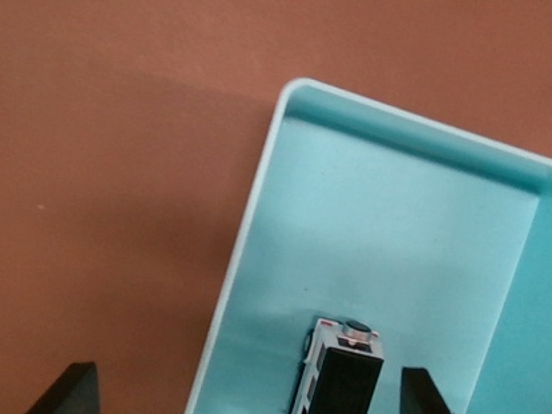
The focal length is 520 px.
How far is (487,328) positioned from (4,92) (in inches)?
16.52

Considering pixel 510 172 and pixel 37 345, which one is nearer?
pixel 510 172

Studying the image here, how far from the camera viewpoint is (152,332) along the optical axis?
40.7 centimetres

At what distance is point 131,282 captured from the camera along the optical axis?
40.1 centimetres

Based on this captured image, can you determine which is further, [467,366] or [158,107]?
[467,366]

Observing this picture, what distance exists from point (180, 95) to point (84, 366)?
27.1 centimetres

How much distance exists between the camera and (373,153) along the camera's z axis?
399mm

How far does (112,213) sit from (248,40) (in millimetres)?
166

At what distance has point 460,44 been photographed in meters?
0.39

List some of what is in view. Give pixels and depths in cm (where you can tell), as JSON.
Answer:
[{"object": "white jeep toy", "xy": [331, 398], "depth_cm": 37.1}, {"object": "cyan bin", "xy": [430, 143]}]

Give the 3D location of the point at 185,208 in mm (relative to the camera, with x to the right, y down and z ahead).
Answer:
(-69, 1, 396)

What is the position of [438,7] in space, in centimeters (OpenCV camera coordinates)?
(12.6, -15.4, 39.0)

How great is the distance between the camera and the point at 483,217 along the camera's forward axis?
0.41 m

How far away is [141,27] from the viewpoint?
37.7 centimetres

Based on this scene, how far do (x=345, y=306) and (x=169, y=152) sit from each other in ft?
0.60

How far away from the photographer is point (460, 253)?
41.4 cm

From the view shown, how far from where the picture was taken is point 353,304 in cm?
41.4

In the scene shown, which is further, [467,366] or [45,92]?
[467,366]
